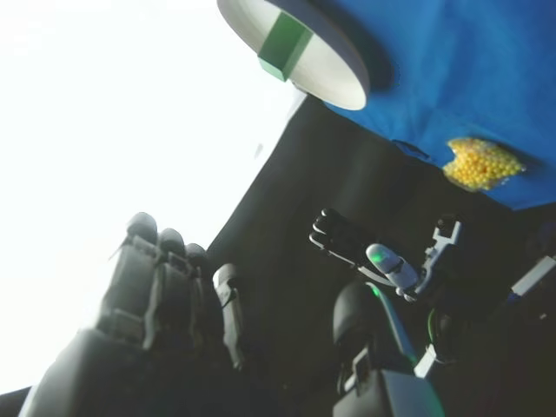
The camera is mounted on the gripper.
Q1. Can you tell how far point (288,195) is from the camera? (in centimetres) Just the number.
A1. 63.1

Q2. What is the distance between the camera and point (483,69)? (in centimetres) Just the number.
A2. 17.2

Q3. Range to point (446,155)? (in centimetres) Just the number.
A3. 37.2

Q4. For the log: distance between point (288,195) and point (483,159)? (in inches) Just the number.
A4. 16.4

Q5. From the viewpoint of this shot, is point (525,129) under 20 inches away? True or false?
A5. True.

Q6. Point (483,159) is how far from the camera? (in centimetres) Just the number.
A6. 24.7

